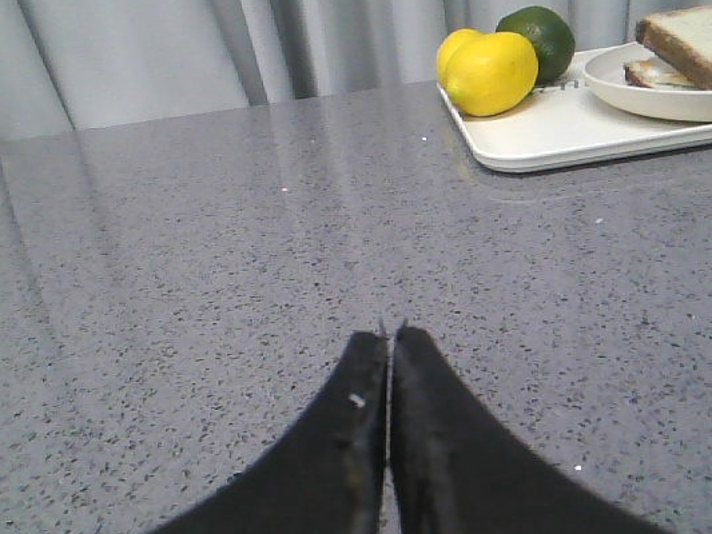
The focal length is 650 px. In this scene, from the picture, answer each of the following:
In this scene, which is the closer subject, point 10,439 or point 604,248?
point 10,439

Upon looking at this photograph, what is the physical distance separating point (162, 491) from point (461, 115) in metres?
0.392

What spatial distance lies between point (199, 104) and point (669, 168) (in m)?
0.480

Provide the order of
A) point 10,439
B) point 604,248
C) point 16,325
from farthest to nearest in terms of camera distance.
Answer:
point 16,325 → point 604,248 → point 10,439

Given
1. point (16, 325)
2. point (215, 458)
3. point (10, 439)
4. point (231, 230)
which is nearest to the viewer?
point (215, 458)

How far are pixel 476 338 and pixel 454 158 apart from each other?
214 mm

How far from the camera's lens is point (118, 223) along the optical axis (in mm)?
447

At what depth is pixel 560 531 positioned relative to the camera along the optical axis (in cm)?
6.2

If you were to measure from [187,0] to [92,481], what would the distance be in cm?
52.6

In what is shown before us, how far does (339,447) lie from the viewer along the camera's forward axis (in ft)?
0.265

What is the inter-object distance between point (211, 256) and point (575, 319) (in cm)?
20.4

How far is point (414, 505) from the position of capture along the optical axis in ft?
0.286

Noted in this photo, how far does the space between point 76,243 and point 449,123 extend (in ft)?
0.942

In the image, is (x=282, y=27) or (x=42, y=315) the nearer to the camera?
(x=42, y=315)

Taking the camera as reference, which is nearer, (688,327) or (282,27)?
(688,327)

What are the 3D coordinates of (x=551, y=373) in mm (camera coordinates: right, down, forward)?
(70, 38, 237)

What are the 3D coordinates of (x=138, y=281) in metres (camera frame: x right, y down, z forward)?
(-0.117, 0.007, 0.362)

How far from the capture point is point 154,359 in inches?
11.48

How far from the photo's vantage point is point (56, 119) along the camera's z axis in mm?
691

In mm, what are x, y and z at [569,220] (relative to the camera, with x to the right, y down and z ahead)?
(112, -24, 338)

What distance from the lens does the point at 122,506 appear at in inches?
8.63

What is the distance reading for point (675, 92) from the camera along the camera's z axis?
0.396 metres

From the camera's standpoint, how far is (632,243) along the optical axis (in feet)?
1.007
